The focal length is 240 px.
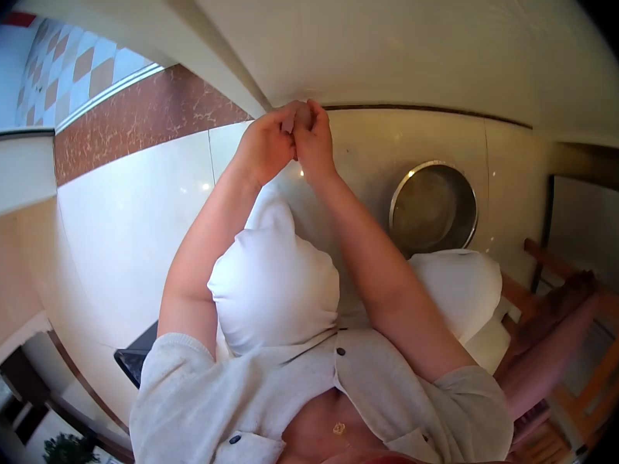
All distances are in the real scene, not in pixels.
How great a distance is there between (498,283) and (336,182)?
307 millimetres

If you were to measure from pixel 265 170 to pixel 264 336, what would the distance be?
21.5 centimetres

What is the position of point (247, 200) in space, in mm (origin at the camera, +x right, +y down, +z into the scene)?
(-84, -44, 315)

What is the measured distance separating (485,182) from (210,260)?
2.455 ft

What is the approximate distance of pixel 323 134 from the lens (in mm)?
346

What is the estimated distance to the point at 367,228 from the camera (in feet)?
1.09

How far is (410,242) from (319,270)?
447 mm

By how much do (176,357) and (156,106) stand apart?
651mm

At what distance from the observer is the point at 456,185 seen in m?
0.56

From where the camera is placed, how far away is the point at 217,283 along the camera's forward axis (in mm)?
250

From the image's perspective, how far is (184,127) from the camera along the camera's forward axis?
530 mm

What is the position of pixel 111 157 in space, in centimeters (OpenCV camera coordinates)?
(-62.8, -24.4, 53.6)

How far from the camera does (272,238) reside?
243mm

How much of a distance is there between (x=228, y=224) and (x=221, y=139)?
0.35 metres

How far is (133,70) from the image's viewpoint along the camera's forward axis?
45.9cm

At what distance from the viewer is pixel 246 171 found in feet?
0.99

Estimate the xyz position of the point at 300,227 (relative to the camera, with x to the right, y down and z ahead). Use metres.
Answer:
(-0.023, -0.012, 0.597)

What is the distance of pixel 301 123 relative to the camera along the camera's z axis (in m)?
0.34
